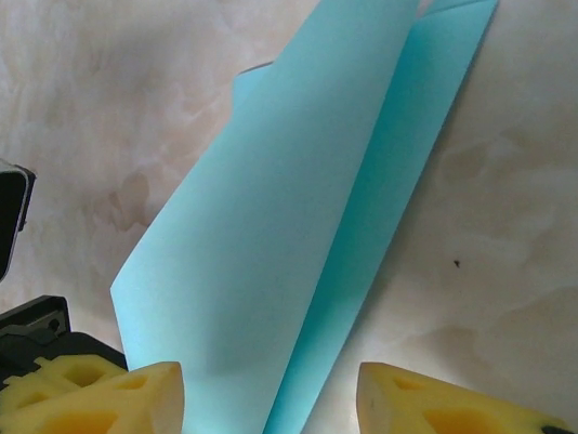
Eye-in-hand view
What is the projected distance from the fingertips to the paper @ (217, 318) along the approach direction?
15 mm
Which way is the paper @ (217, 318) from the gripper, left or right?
left
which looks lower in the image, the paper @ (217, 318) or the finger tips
the finger tips
